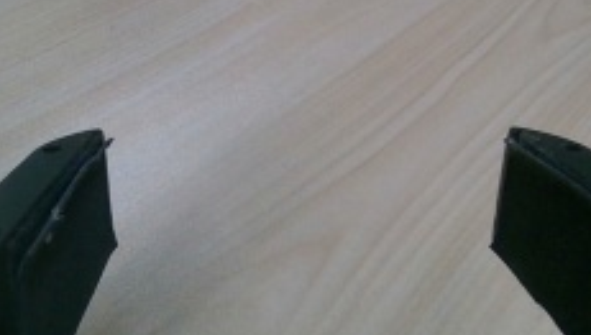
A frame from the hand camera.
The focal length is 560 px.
[request] Depth estimate for the spot at x=124, y=60, please.
[reply] I'd estimate 16.1 cm.
[request] So how far away from us is the spot at x=159, y=42 in this picture?
[reply] Estimated at 16.8 cm.
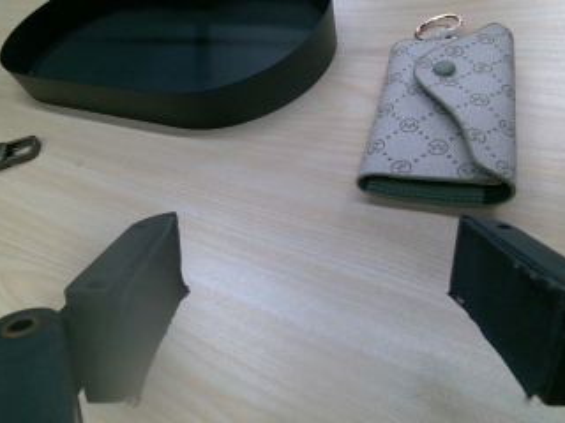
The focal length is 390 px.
[request] Depth estimate for the spot at x=509, y=143, please.
[reply] I'd estimate 15.9 cm.
[request] So how far away from us is the spot at x=479, y=314 in this picture?
[reply] Estimated at 8.7 cm.
